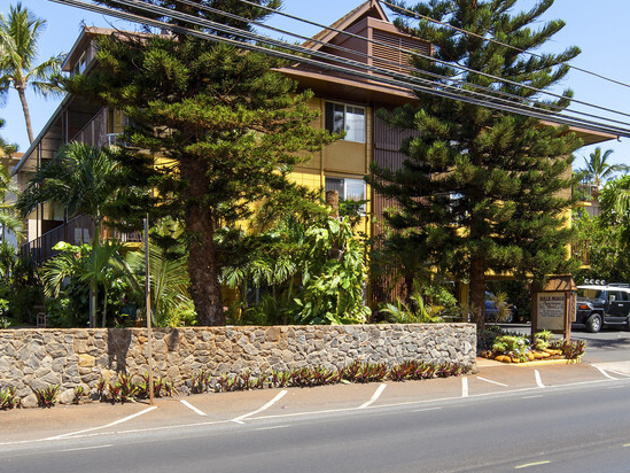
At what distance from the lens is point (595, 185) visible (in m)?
44.8

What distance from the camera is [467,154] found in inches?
899

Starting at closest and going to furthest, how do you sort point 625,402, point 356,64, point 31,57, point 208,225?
1. point 356,64
2. point 625,402
3. point 208,225
4. point 31,57

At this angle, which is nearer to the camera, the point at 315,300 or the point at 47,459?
the point at 47,459

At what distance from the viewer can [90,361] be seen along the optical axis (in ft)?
48.4

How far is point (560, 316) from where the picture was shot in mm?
23715

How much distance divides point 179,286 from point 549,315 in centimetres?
1173

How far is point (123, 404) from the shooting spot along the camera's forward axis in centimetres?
1457

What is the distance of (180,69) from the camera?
16.3 meters

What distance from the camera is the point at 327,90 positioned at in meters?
24.1

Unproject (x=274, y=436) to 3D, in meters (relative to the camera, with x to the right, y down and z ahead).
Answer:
(-0.54, 2.76, 11.43)

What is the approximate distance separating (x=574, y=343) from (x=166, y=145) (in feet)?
43.8

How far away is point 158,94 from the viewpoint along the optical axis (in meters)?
17.1

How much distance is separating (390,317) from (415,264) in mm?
2656

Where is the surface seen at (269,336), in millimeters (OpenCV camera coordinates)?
(-931, 2058, 16952)

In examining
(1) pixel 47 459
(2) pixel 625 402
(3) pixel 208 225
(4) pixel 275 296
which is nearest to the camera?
(1) pixel 47 459

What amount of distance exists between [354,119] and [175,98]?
355 inches

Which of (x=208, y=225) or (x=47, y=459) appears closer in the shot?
(x=47, y=459)

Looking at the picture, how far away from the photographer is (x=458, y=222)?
23041 millimetres

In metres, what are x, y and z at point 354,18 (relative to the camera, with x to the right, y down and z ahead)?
(1.46, -8.03, 29.54)

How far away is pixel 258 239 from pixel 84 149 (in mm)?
4986

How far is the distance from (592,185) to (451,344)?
1142 inches

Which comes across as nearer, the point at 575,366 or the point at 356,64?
the point at 356,64
